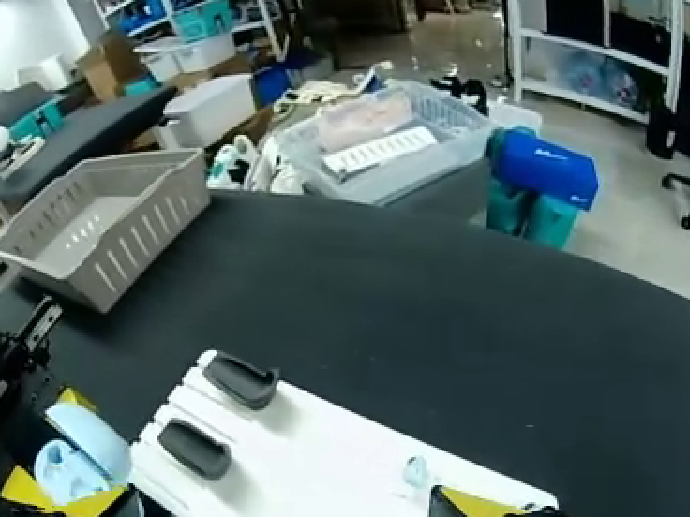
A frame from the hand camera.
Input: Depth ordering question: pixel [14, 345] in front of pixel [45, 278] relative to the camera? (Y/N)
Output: Y
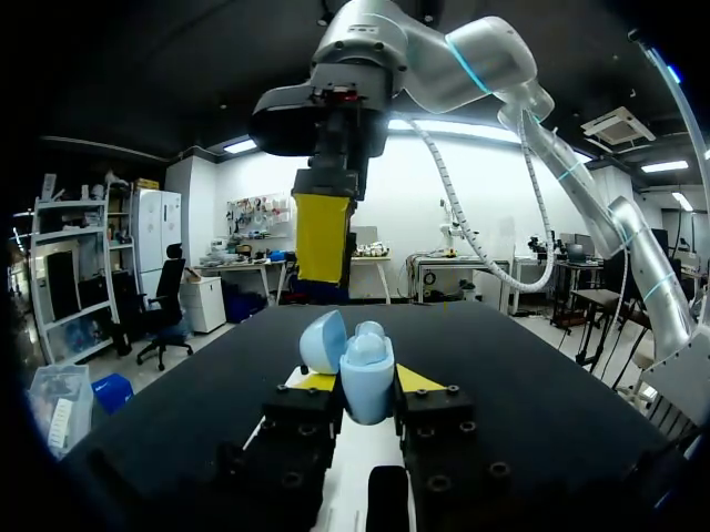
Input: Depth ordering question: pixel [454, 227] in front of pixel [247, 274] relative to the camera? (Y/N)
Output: Y
